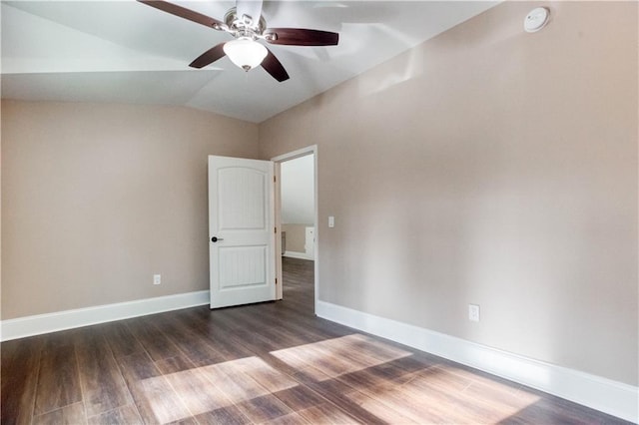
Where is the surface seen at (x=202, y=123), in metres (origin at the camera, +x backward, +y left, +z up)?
(-4.43, 1.61, 1.23)

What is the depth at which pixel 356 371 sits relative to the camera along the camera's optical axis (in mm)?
2373

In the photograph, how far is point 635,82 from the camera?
69.0 inches

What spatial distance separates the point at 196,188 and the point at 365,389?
3344 mm

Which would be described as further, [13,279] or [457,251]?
[13,279]

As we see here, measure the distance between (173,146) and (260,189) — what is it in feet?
4.06

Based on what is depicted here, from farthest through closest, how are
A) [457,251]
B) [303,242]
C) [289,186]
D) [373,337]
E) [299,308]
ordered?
[303,242], [289,186], [299,308], [373,337], [457,251]

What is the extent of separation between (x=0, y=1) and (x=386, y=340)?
3878mm

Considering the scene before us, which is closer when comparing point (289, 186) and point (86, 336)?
point (86, 336)

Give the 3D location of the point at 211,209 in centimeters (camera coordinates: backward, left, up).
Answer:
(-418, 140, 5)

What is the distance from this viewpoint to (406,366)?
2.44 metres

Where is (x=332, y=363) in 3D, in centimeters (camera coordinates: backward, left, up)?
(-252, -11, -118)

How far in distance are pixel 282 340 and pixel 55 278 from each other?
250 cm

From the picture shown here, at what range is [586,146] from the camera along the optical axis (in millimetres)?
1919

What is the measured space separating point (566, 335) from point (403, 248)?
1.27m

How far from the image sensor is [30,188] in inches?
129

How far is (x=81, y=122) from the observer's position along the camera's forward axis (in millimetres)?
3541

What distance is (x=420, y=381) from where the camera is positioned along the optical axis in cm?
221

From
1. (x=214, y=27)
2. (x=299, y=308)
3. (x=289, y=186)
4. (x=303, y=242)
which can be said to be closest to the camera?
(x=214, y=27)

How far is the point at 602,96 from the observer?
73.3 inches

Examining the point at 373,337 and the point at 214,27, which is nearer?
the point at 214,27

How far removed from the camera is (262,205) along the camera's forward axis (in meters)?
4.54

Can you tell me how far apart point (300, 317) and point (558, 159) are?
290 cm
